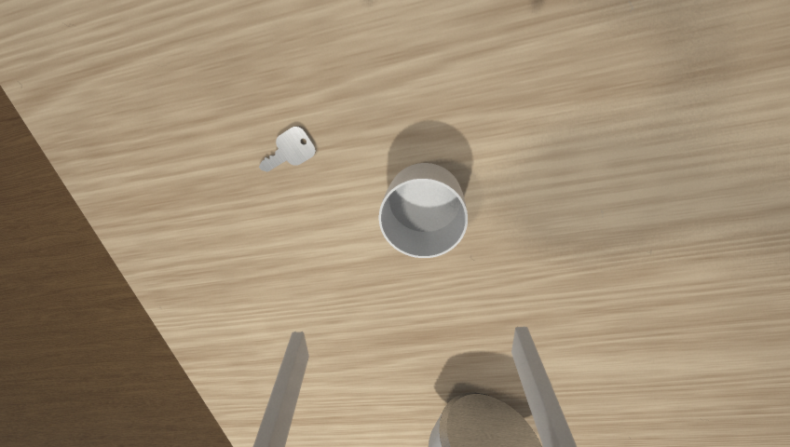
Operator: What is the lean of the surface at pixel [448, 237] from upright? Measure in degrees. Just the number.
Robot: 2
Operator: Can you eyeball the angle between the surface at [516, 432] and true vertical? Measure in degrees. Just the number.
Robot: 0
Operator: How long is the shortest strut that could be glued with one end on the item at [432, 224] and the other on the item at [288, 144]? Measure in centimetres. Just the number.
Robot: 5.0
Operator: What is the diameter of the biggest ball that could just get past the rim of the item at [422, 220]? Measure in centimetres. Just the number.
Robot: 4.8
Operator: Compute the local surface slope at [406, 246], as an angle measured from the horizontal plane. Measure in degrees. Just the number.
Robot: 89
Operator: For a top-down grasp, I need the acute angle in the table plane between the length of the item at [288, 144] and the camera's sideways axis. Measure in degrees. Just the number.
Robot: 31
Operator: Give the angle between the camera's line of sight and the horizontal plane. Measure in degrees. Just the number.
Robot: 62
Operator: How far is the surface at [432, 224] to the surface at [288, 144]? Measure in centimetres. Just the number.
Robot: 10.4
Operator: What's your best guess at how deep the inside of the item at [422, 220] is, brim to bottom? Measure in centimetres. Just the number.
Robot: 2.8
